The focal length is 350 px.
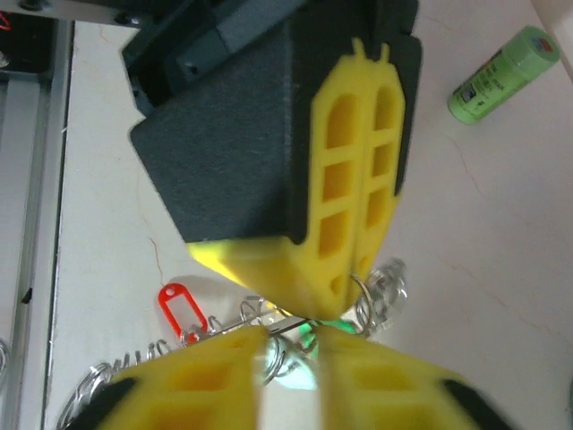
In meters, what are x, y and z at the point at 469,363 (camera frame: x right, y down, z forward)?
(0.169, 0.135, 0.318)

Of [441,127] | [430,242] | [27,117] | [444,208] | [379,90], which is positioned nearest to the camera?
[379,90]

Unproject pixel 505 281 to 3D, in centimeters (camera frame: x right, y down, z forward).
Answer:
(23.2, 7.0, 36.7)

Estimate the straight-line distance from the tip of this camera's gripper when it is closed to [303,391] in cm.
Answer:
19.9

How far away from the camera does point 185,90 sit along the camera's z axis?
0.07m

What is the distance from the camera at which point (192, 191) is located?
0.08 meters

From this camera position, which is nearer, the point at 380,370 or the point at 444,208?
the point at 380,370

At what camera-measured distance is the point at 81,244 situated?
255 mm

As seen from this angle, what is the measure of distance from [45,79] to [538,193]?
0.55 m

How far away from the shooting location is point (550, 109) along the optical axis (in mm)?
517

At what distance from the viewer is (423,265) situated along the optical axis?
0.34 metres

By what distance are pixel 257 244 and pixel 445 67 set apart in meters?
0.50

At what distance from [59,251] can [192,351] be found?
0.23m

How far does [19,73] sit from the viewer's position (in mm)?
281

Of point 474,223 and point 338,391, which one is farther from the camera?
point 474,223

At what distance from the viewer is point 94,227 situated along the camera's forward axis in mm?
262

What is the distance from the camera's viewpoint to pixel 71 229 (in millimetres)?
256

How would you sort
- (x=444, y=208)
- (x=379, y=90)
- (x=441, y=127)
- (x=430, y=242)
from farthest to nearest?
(x=441, y=127) > (x=444, y=208) > (x=430, y=242) > (x=379, y=90)

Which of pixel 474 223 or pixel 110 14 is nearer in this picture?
pixel 110 14

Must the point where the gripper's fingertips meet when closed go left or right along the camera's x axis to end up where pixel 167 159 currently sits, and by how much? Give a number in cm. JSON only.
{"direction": "left", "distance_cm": 2.8}

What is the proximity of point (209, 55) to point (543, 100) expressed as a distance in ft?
2.04

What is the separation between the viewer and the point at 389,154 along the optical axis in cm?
8.9

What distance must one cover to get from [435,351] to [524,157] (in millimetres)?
301

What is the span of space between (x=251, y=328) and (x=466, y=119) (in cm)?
44.4

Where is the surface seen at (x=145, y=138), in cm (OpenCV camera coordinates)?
(-3.3, -1.8, 8.4)

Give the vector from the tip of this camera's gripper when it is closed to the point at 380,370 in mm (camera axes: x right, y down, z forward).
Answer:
(18, -2, -23)

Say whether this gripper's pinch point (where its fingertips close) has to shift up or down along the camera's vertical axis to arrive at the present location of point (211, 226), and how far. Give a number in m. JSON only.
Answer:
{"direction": "up", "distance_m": 0.031}
